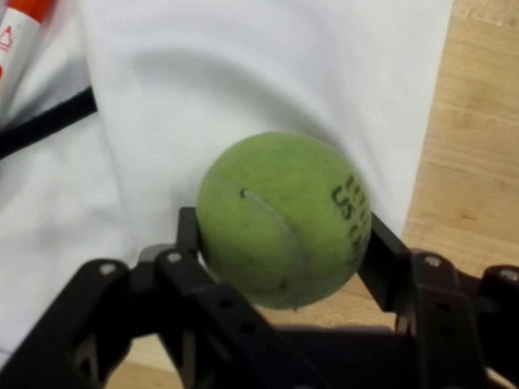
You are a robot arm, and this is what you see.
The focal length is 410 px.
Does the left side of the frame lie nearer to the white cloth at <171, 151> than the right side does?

yes

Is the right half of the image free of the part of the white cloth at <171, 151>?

yes

